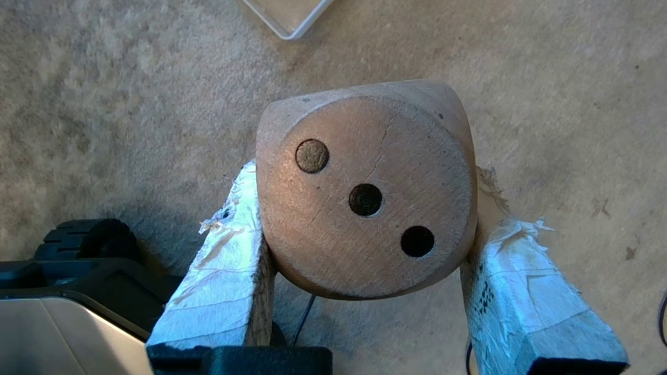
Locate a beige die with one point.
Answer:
[366, 189]

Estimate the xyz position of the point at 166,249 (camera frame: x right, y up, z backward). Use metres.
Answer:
(-0.248, -0.091, -0.548)

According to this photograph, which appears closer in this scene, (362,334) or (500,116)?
(500,116)

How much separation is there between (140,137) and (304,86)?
0.239m

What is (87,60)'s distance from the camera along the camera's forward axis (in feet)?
1.619

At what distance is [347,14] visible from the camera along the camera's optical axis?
47.6cm

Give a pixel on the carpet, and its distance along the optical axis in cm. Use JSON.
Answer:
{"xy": [74, 95], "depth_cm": 50.3}

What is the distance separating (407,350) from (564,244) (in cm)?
28.4

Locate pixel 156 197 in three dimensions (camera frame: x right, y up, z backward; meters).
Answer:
(-0.255, -0.015, -0.531)

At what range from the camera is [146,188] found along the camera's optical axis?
20.81 inches

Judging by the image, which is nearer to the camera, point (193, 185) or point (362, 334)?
point (193, 185)

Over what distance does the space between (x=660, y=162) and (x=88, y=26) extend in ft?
2.599

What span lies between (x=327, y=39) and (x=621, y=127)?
0.411 meters

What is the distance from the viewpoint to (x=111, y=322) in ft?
0.969

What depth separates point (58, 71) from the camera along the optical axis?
1.631 ft

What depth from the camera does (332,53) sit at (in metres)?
0.486

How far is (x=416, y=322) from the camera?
0.577 metres

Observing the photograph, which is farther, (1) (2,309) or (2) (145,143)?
(2) (145,143)

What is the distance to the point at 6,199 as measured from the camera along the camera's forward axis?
53.6cm
